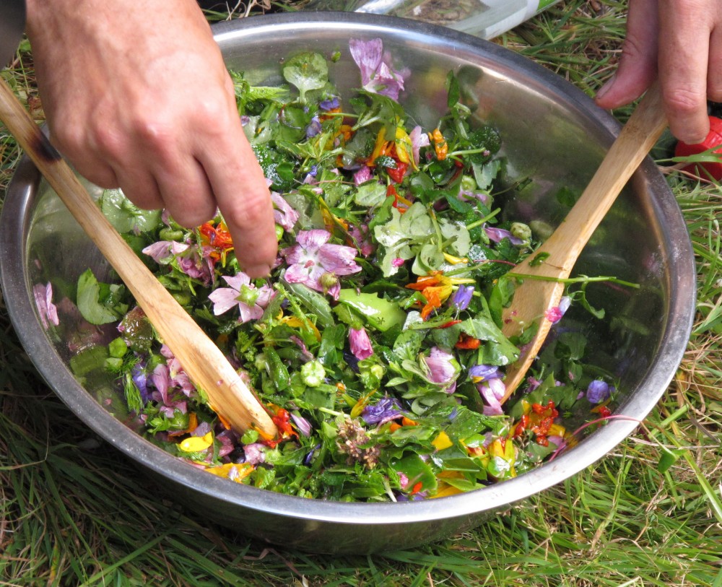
measured depth of the second wooden utensil seen at column 577, row 233 (centimetres): 61
distance from camera to the purple flower seen at column 318, row 261 (centimetres): 62
distance between the purple flower seen at column 318, row 261 and the second wooden utensil seen at column 577, row 233 (centimetres): 15
true width of the purple flower seen at column 318, row 261 (centimetres): 4
